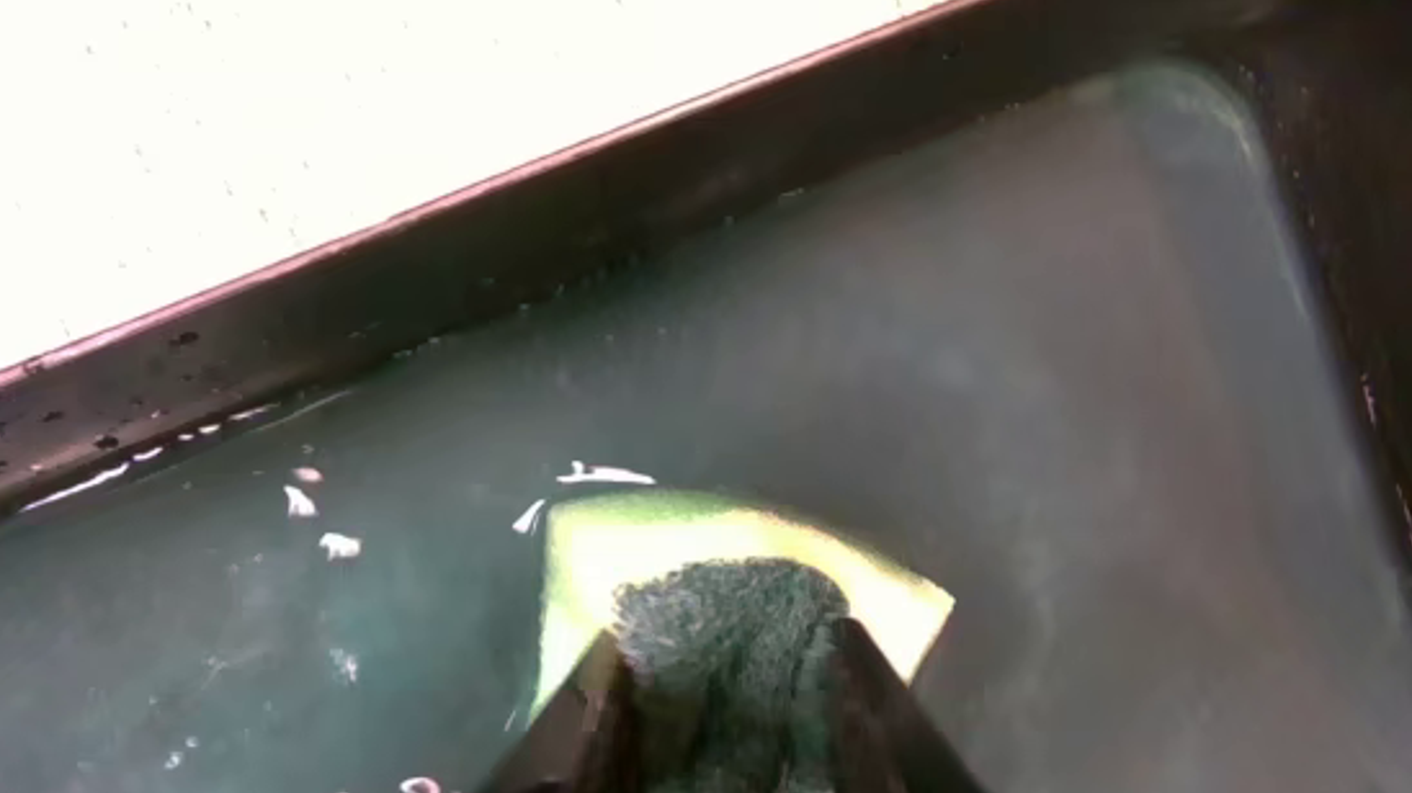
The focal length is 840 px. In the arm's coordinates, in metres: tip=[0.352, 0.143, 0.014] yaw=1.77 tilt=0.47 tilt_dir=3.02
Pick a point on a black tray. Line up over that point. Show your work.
Black tray: at (1266, 75)
Where the gripper would land: (729, 669)
Offset right in the image ≈ 0.083 m
Offset up in the image ≈ 0.079 m
Image right, in the arm's axes = (cos(yaw), sin(yaw)) = (cos(1.77), sin(1.77)) = (-0.198, 0.980)
Image up, in the arm's axes = (-sin(yaw), cos(yaw)) = (-0.980, -0.198)
Move = offset right × image right + offset up × image up = 0.083 × (-0.198, 0.980) + 0.079 × (-0.980, -0.198) = (-0.094, 0.066) m
Target = tip + move = (0.352, 0.143) + (-0.094, 0.066) = (0.258, 0.209) m
Distance to move = √((-0.094)² + 0.066²) = 0.115 m
Lined up before the move (within 0.02 m)? 0.115 ≥ 0.02, so no
